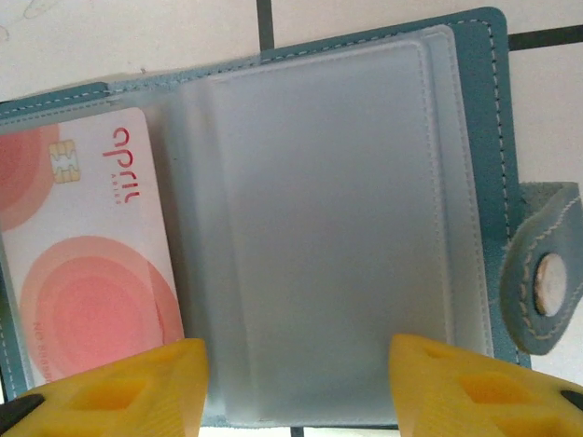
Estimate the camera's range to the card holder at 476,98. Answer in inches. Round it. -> Estimated at 4 inches.
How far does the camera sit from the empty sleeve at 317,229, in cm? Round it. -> About 10 centimetres from the camera.
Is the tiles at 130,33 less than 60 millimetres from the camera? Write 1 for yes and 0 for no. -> 0
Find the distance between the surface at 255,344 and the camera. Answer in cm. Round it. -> 10 centimetres from the camera.
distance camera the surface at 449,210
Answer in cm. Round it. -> Approximately 9 centimetres.
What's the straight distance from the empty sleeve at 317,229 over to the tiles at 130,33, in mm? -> They're about 78 millimetres apart.
